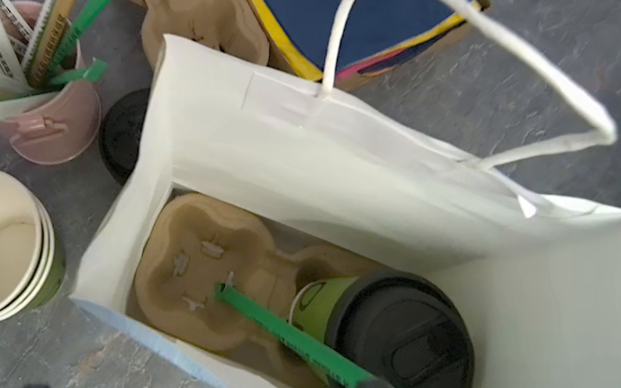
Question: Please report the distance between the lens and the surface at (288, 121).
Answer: Roughly 24.6 cm

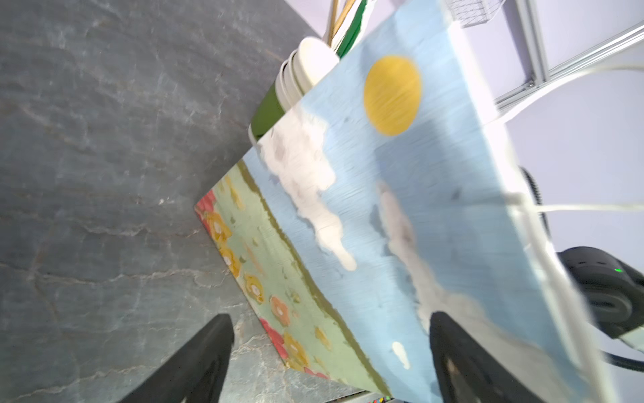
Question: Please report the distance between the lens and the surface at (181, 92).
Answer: Roughly 28.5 cm

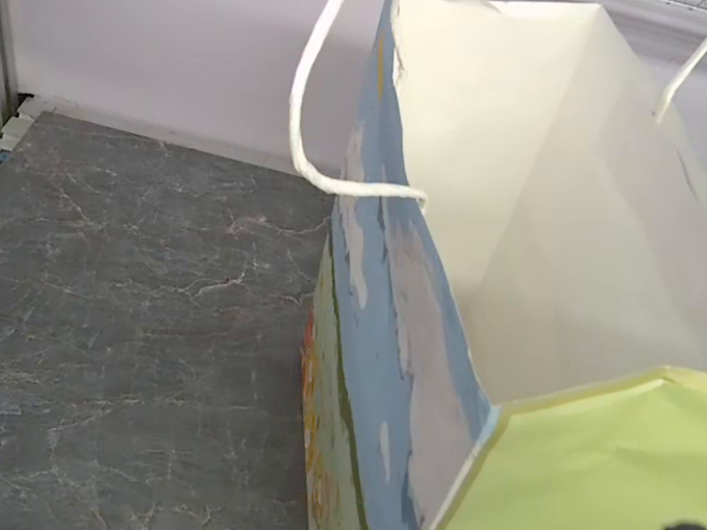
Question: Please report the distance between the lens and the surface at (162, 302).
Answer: Roughly 50.4 cm

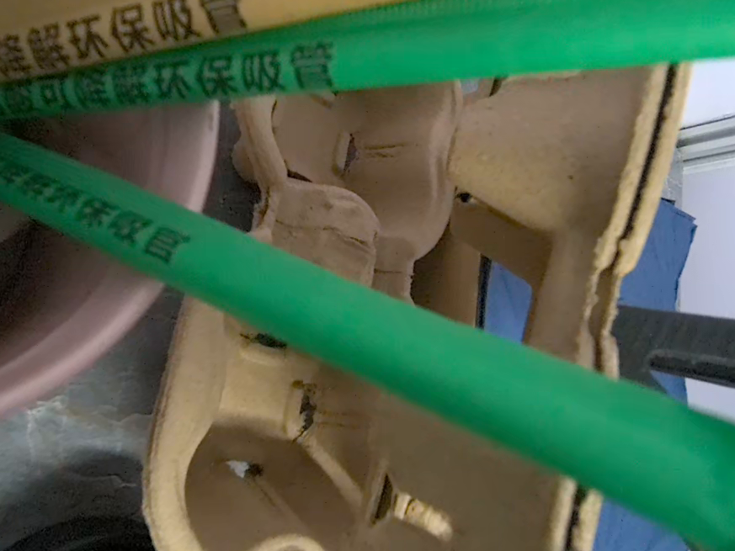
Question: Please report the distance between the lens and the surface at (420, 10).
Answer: Roughly 7.2 cm

